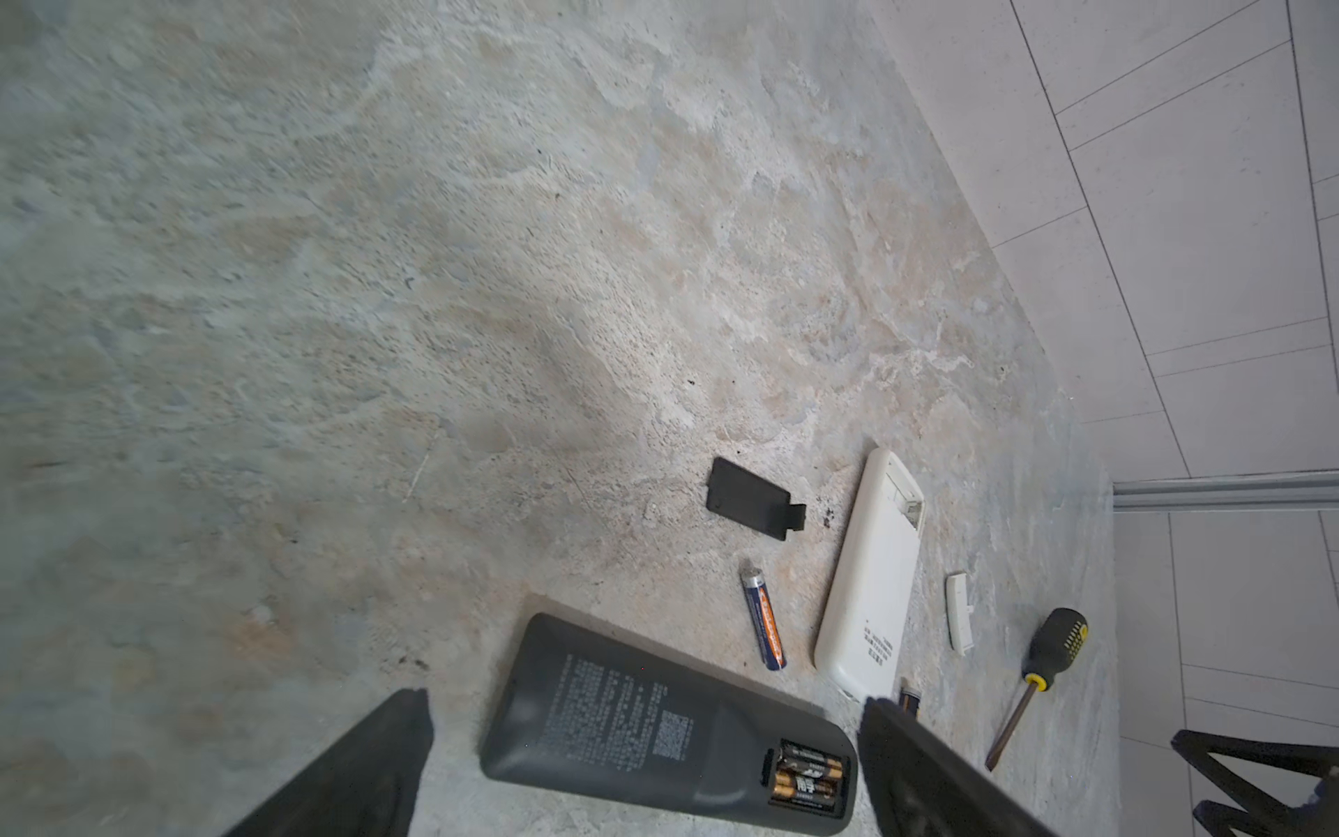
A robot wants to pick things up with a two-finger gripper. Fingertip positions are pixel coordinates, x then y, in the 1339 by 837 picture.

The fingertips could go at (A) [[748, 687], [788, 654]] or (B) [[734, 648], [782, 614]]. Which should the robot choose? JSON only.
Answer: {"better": "B", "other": "blocked"}

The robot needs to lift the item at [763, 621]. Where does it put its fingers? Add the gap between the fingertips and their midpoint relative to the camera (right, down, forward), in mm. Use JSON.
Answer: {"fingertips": [[735, 635], [776, 605]], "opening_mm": 30, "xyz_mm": [50, 75, 215]}

